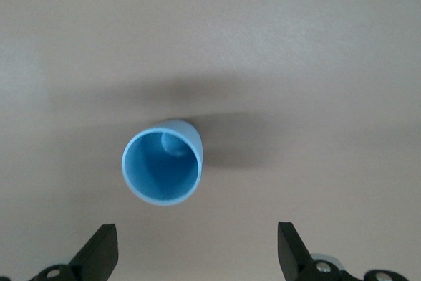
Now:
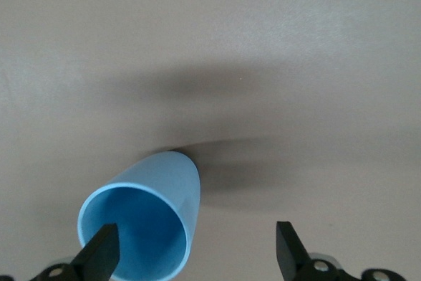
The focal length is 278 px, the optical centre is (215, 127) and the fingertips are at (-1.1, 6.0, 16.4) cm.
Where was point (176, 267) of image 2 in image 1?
[188, 191]
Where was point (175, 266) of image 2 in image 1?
[187, 191]
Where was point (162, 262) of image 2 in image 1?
[180, 190]
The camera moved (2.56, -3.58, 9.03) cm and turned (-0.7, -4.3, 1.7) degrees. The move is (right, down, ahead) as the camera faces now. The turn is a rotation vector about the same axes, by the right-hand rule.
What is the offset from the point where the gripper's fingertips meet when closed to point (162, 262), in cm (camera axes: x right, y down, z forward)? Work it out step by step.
In image 1: (180, 190)
Lens distortion: small
With the camera's turn undone = (180, 190) rotated by (0.7, 4.3, -1.7) degrees = (203, 187)
Shift in y = 187 − 262 = -75 px
Pixels from centre = 187 − 127 = 60 px
Depth = (focal length × move down − pixels from centre × move ahead) ÷ shift = (278 × (-3.58) − 60 × 9.03) ÷ (-75) = (-995.24 − 541.8) ÷ (-75) = -1537.04 ÷ (-75) = 20.5 cm
Right of the camera = (x − centre x) × depth ÷ focal length = (162 − 215) × 20.5 ÷ 278 = -3.9 cm
Down from the camera = (y − centre y) × depth ÷ focal length = (262 − 127) × 20.5 ÷ 278 = 10.0 cm
From the fingertips = (right, down, depth) − fingertips = (-3.9, 10.0, 20.5) − (-1.1, 6.0, 16.4) = (-2.8, 4.0, 4.1) cm
Would the fingertips close on that exact spot? no
